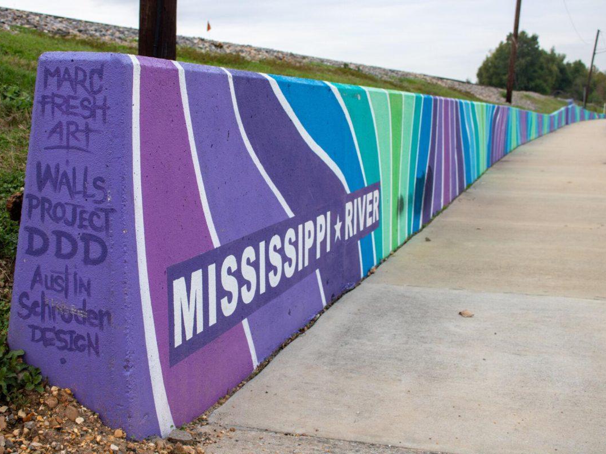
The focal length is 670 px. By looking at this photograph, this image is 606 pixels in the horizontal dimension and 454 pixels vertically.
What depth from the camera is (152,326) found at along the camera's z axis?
278 centimetres

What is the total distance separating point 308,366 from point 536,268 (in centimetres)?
327

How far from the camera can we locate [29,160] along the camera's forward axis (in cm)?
283

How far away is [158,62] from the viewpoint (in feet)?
9.24

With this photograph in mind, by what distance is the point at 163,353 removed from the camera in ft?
9.41

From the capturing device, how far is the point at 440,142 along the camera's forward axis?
30.8 feet

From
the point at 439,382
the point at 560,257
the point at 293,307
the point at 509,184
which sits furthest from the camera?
the point at 509,184

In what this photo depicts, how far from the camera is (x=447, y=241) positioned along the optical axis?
296 inches

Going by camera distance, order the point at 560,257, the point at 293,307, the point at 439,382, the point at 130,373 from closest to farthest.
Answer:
the point at 130,373, the point at 439,382, the point at 293,307, the point at 560,257

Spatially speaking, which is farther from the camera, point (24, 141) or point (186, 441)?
point (24, 141)

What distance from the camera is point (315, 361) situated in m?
3.94

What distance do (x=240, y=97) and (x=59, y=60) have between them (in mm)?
1068

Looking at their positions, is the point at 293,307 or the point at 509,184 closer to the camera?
the point at 293,307

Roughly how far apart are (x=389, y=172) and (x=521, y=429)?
12.6ft

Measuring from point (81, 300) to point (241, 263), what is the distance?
1031mm

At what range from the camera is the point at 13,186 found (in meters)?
4.62

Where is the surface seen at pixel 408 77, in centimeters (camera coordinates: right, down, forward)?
(740, -1049, 4686)

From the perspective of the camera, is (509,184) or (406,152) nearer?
(406,152)

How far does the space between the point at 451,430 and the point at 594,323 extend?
209 cm

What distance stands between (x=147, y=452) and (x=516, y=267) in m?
4.53

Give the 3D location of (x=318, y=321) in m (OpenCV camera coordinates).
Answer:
(0.11, 0.66, 4.68)

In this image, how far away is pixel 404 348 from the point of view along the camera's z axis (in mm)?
4167

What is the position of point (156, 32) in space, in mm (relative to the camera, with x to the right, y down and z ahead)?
(-1204, -1599, 5448)
